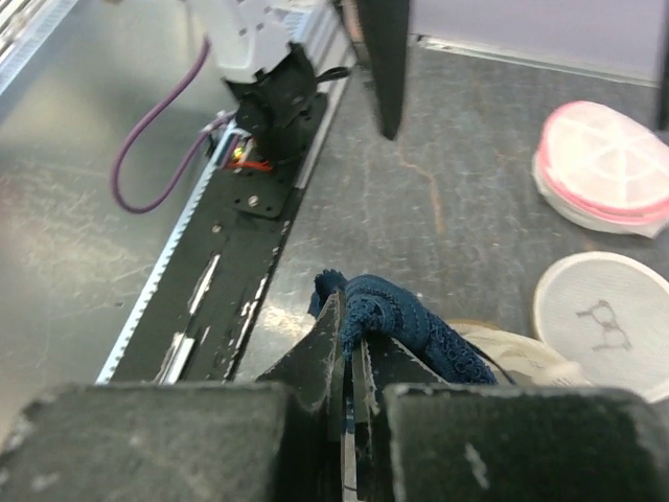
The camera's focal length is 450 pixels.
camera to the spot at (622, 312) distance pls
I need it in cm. 45.6cm
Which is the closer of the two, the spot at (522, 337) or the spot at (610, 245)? the spot at (522, 337)
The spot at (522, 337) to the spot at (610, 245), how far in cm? 18.0cm
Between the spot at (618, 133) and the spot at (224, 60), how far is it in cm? 43.9cm
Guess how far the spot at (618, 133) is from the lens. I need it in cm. 50.3cm
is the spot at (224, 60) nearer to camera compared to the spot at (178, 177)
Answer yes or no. yes
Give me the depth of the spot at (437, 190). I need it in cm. 53.8cm
